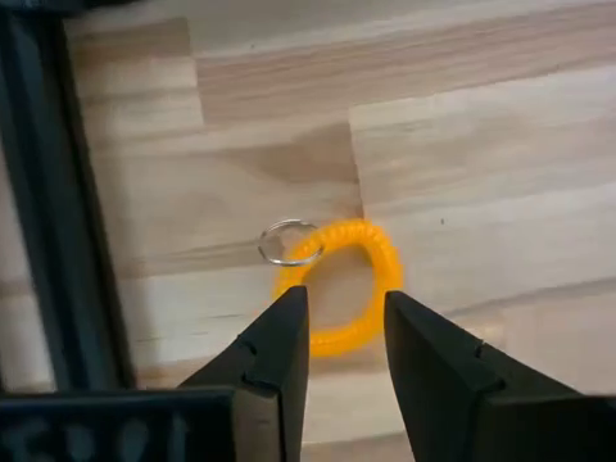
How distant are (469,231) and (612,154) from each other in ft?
0.21

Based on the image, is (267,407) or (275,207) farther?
(275,207)

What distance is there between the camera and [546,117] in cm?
15.8

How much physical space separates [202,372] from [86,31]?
154mm

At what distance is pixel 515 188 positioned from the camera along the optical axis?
16.0 centimetres

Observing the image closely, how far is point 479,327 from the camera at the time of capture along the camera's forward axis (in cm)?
16.4

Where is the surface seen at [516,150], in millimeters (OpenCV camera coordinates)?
(81, -31, 159)

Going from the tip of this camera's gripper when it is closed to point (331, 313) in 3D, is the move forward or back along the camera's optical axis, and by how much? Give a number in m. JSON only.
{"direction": "forward", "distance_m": 0.057}

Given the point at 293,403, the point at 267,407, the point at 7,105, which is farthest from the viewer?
the point at 7,105

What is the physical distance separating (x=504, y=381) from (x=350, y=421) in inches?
4.77

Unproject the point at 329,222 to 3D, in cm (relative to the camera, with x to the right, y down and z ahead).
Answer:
(0.8, -0.3, 16.3)

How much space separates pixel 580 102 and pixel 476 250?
6.9 cm

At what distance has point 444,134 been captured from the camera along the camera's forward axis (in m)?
0.16

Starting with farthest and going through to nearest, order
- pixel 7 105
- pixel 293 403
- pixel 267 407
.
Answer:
pixel 7 105
pixel 293 403
pixel 267 407

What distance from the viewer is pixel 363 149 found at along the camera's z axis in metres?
0.16

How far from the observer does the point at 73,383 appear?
15.5cm

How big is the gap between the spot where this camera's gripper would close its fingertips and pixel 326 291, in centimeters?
5.6

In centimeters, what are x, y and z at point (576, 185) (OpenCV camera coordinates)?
(10.5, -1.8, 15.9)

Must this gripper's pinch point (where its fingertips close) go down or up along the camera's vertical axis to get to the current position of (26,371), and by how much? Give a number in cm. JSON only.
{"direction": "down", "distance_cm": 3.8}

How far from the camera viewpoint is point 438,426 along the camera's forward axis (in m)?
0.07

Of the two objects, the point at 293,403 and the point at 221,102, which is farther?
the point at 221,102

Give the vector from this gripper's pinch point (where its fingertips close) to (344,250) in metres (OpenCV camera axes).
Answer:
(0.003, -0.012, 0.055)

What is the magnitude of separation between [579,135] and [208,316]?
0.531 feet

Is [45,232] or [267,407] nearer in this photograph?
[267,407]

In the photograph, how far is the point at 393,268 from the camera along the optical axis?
16.0 centimetres

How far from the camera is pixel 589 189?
0.523 feet
